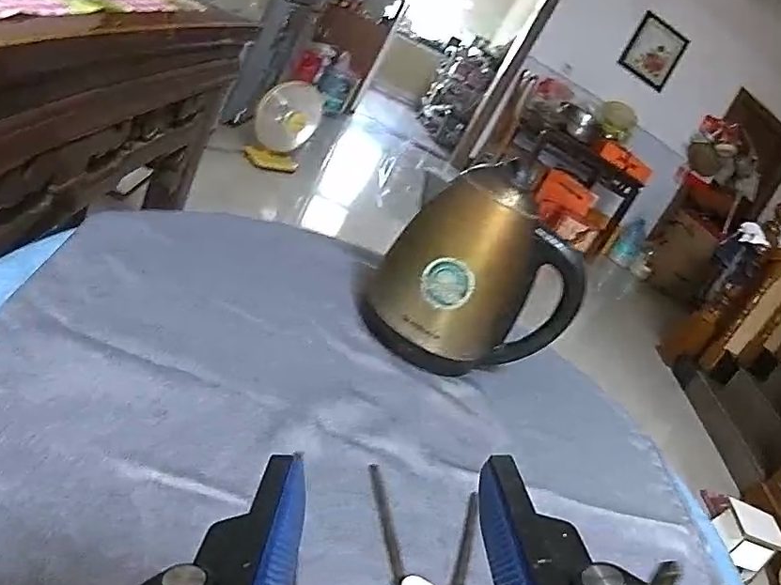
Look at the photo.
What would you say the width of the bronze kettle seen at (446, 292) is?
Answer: 216 millimeters
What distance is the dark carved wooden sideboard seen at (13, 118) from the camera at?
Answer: 356 millimeters
